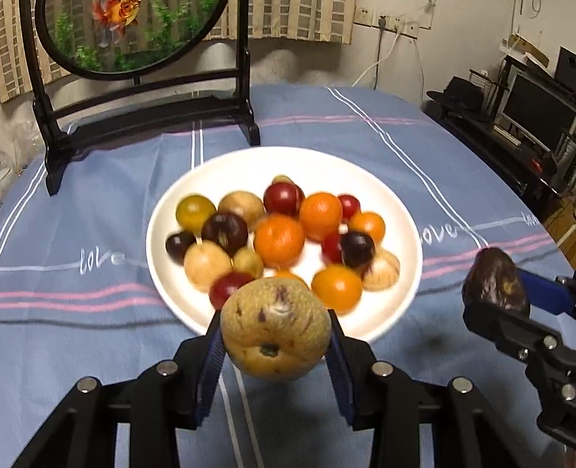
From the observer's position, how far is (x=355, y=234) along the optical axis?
209 millimetres

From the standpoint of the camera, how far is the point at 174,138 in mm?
413

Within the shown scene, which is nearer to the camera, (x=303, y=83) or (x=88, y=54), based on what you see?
(x=88, y=54)

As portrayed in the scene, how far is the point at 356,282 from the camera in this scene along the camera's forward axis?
0.671 ft

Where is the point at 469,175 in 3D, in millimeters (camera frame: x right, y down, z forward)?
(312, -102, 394)

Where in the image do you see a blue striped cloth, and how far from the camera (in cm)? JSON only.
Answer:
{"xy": [48, 320], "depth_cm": 17.8}

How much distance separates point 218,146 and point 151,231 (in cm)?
22.5

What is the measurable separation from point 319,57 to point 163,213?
103.3cm

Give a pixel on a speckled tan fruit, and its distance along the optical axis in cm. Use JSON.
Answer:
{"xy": [276, 333], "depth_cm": 8.7}

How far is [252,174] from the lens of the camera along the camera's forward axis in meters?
0.324

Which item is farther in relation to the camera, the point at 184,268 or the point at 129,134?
the point at 129,134

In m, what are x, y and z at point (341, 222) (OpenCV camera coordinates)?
(0.055, -0.012, 0.283)

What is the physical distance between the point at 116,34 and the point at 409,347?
52.6 centimetres

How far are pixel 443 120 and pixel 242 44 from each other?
1119 millimetres

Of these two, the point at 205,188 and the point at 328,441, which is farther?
the point at 205,188

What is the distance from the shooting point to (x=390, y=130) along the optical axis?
18.07 inches

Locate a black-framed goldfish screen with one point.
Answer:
(129, 14)

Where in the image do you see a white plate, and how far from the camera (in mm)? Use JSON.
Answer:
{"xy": [400, 248], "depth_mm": 254}

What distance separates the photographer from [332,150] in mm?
399

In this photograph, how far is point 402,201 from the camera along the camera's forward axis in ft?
1.081

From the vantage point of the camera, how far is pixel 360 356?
0.279ft
